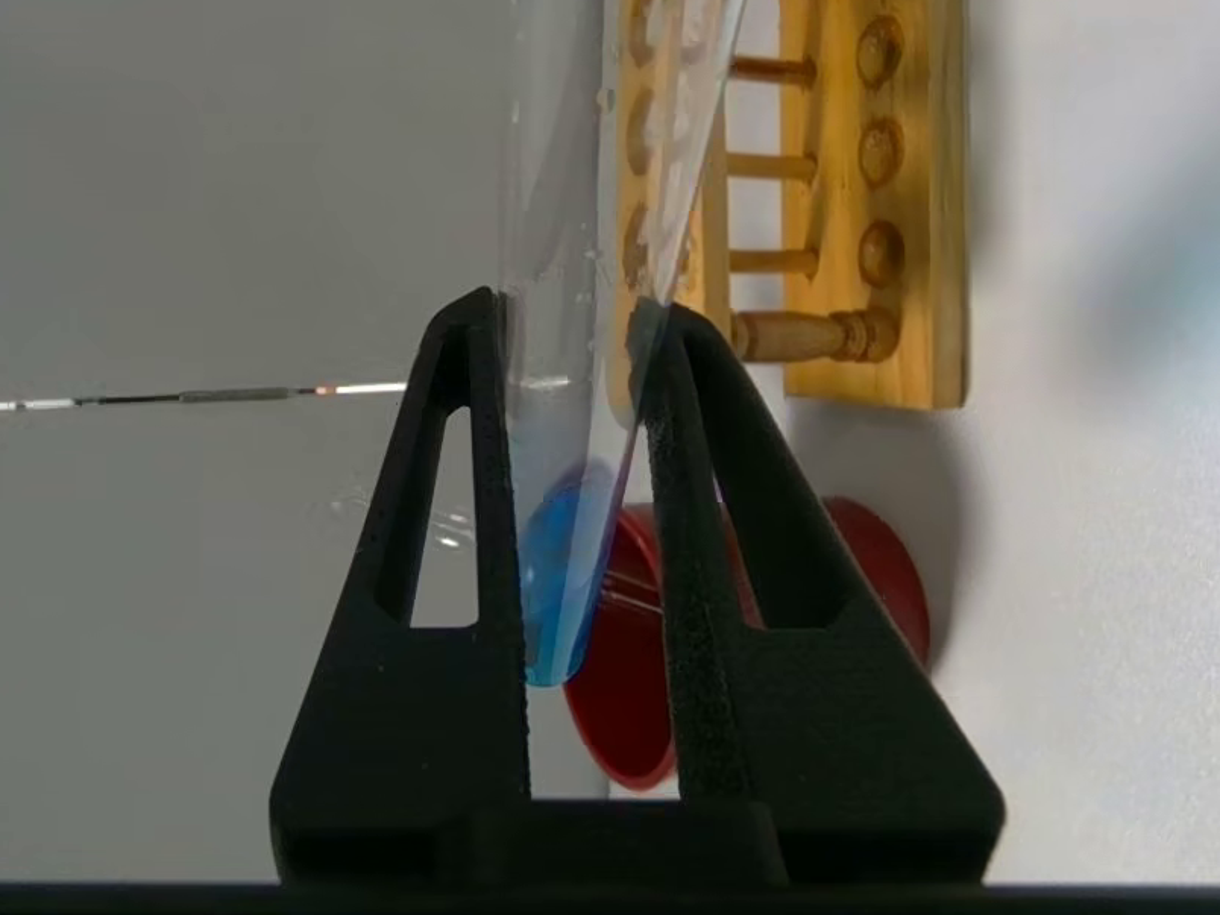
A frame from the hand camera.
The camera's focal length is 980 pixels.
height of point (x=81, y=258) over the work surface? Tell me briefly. Relative to the work surface, the height of point (x=81, y=258) is 24.0cm.
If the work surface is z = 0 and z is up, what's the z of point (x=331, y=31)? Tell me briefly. Relative to the work surface, the height of point (x=331, y=31) is 13.2cm.
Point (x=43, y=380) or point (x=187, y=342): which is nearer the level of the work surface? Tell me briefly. The one that's lower is point (x=187, y=342).
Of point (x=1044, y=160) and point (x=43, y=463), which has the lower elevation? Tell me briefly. The one that's lower is point (x=1044, y=160).
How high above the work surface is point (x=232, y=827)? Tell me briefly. Relative to the work surface, the height of point (x=232, y=827) is 18.8cm.
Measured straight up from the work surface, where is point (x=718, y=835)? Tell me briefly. Measured up from the work surface, point (x=718, y=835) is at 18.7cm.
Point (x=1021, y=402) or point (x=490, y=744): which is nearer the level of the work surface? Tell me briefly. The one that's lower is point (x=1021, y=402).
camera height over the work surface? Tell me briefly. The camera is 22.0cm above the work surface.
